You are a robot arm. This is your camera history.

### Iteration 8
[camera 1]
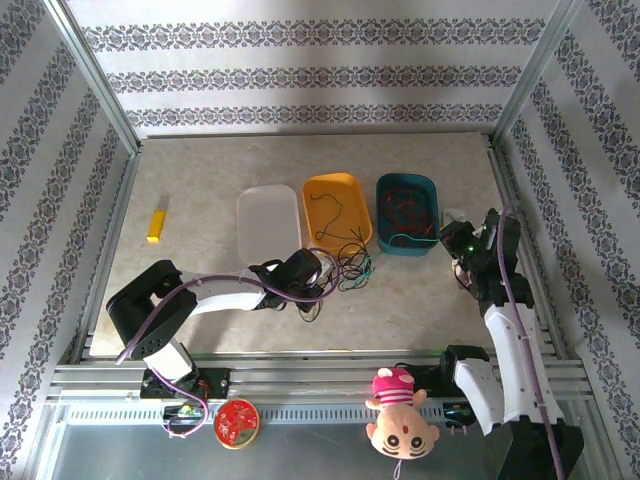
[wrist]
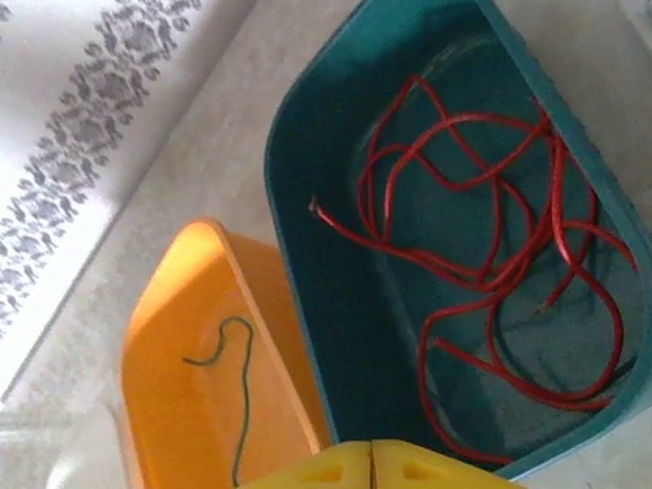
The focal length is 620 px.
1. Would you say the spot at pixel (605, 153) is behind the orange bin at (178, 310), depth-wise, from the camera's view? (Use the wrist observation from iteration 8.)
No.

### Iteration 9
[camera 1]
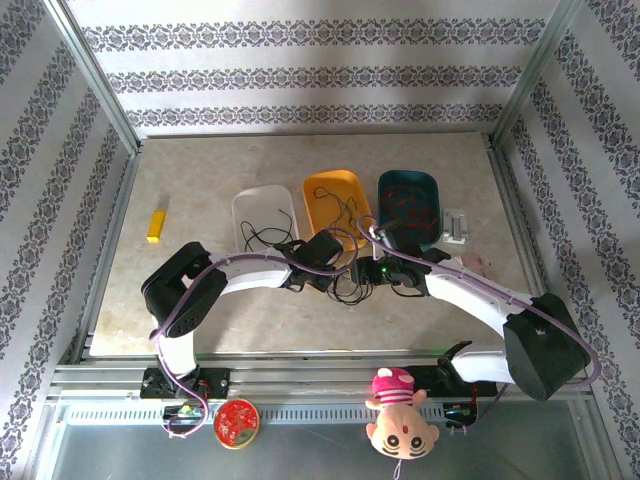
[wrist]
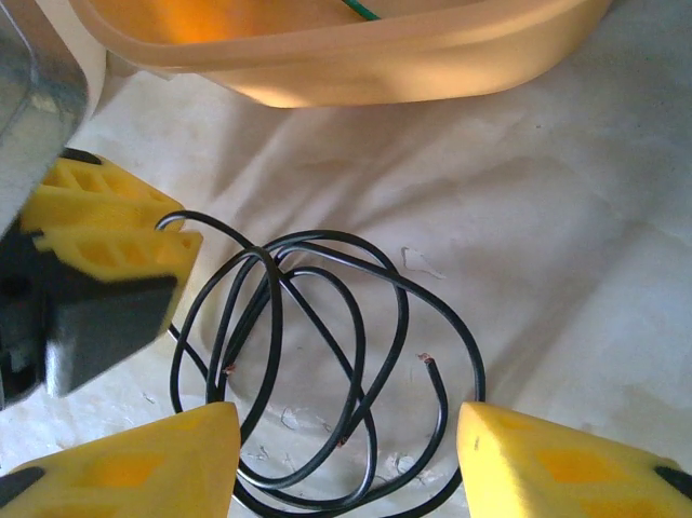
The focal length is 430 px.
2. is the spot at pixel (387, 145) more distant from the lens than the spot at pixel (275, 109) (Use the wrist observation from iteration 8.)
No.
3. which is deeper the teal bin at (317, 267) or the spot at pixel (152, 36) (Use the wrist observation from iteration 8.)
The spot at pixel (152, 36), I'd say.
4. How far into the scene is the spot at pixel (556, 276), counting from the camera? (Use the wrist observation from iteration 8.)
Its depth is about 278mm.
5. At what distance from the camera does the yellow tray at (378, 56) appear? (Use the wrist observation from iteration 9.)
92mm, roughly.
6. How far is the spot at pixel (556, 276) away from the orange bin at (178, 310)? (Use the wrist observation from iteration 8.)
roughly 296mm
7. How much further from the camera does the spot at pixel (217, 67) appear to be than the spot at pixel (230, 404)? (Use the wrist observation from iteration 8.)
by 124mm
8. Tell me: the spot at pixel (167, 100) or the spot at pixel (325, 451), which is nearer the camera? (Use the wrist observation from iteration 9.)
I'd say the spot at pixel (325, 451).
